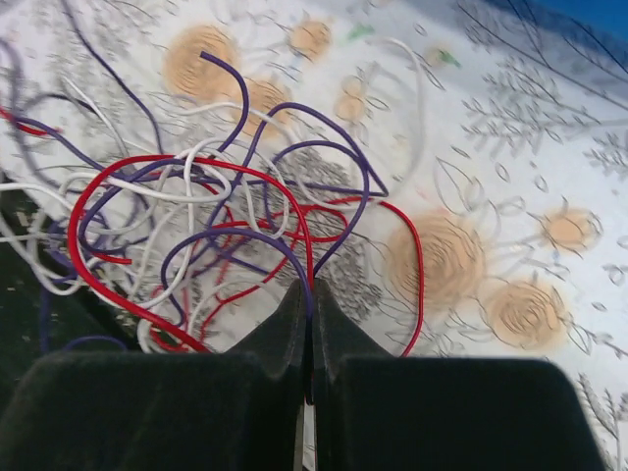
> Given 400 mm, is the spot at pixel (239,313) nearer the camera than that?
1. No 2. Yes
2. Yes
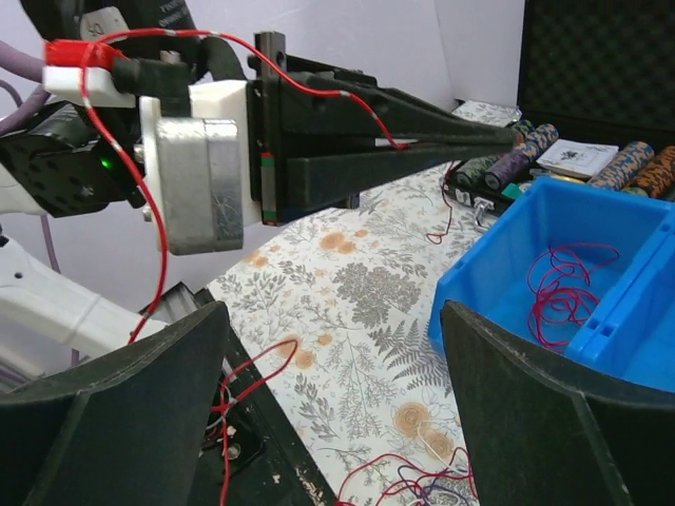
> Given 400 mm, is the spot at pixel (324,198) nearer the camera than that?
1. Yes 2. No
1. Yes
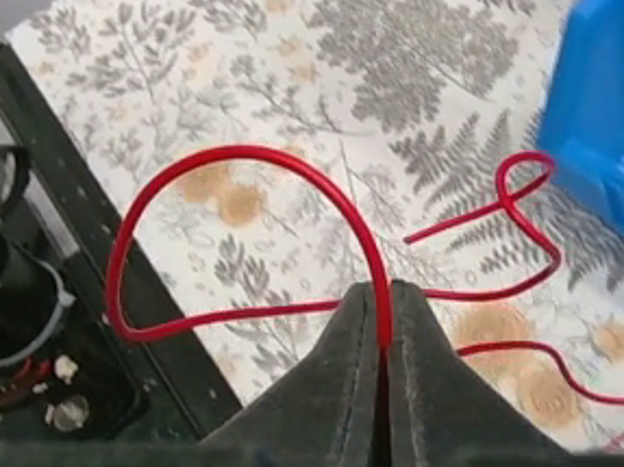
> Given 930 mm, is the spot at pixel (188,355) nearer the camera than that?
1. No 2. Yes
2. Yes
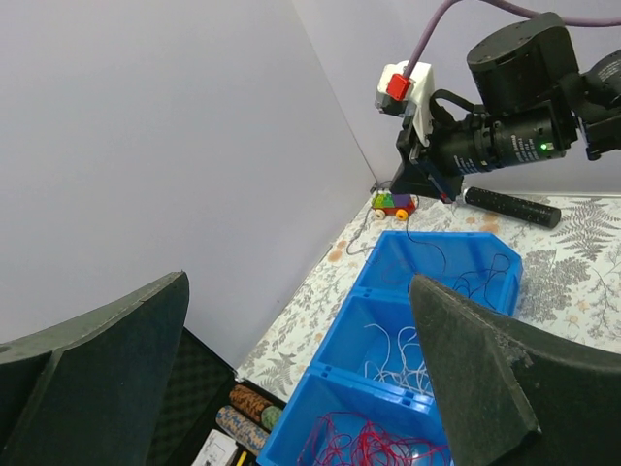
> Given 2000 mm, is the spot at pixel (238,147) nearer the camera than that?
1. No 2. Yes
2. Yes
